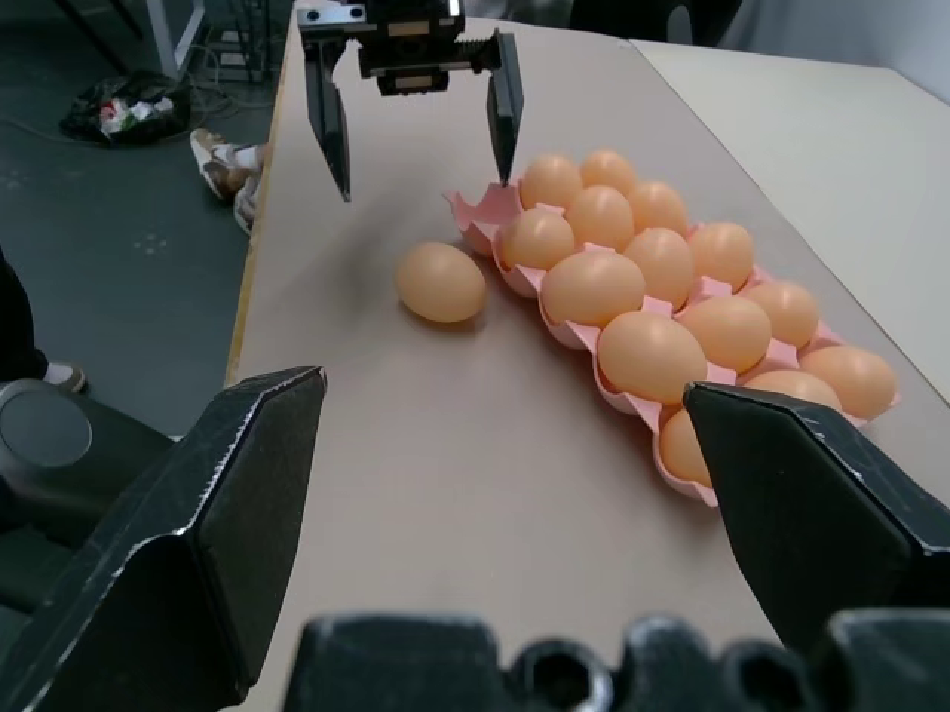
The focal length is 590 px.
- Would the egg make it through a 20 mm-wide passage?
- no
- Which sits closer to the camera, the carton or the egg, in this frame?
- It's the egg.
